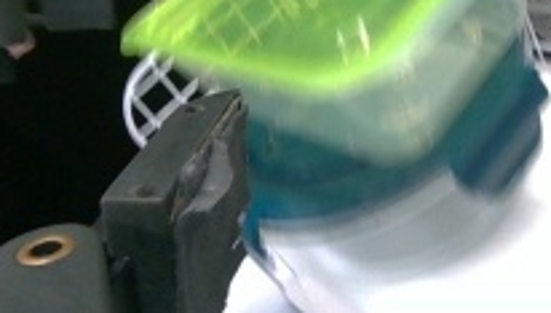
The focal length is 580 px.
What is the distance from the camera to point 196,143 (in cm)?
9.0

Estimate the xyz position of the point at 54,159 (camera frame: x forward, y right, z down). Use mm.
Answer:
(1253, -435, 1)

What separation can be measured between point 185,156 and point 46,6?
26.9 cm

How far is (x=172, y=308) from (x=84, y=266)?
1.4 cm

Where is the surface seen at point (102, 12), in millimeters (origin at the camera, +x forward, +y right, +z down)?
(318, -90, -77)

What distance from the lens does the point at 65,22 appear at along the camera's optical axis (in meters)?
0.323

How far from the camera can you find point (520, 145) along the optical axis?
0.183m

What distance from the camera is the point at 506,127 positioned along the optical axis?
18.0 cm

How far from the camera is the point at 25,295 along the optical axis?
7.0 centimetres

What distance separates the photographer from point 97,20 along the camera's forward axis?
0.320 metres

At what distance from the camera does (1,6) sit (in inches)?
9.85

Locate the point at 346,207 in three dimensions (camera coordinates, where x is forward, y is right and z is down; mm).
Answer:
(195, 24, 17)

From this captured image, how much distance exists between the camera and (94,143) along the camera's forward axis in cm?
128.2

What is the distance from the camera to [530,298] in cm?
40.0

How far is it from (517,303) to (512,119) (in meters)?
0.269
